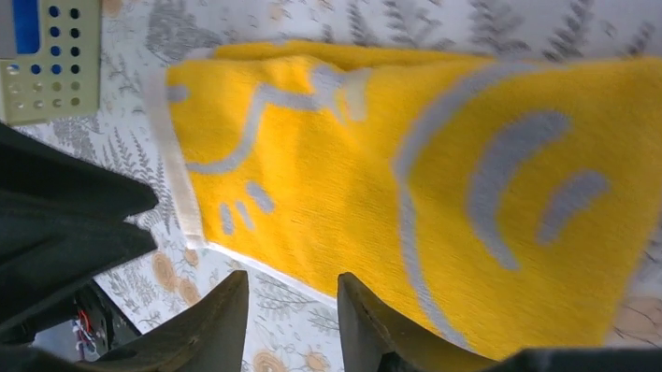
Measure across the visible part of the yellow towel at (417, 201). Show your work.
Physical size ~ 24.5 cm
Opposite edges: (173, 190), (659, 212)
Size in the image = sqrt((659 - 173)**2 + (212 - 190)**2) = 486 px
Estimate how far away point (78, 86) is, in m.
0.353
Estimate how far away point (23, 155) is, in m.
0.172
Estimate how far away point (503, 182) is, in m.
0.133
